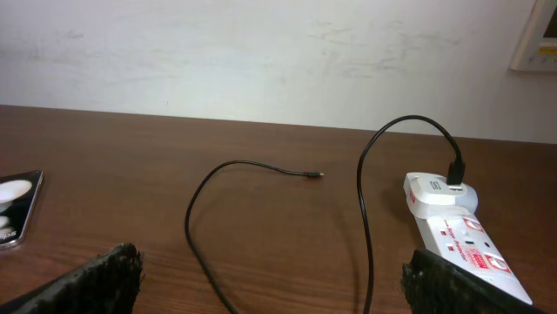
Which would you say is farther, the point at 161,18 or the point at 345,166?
the point at 161,18

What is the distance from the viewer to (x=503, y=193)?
0.42 m

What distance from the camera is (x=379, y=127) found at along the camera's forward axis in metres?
0.61

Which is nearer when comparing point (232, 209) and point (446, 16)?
point (232, 209)

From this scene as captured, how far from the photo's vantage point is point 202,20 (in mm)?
562

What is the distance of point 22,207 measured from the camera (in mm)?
368

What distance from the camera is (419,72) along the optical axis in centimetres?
55.0

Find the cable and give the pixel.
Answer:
[187,218]

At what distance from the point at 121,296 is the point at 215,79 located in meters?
0.57

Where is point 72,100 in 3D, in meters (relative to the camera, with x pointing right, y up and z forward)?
(-0.500, 0.135, 0.688)

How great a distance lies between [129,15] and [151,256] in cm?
50.7

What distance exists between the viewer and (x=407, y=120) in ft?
1.97

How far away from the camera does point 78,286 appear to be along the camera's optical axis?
0.07 meters

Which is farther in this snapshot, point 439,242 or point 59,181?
point 59,181

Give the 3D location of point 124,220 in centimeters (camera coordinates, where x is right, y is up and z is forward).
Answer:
(-19.5, -8.2, 36.1)

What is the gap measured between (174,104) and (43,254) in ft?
1.36

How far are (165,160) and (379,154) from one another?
15.23 inches

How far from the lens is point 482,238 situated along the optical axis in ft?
1.02
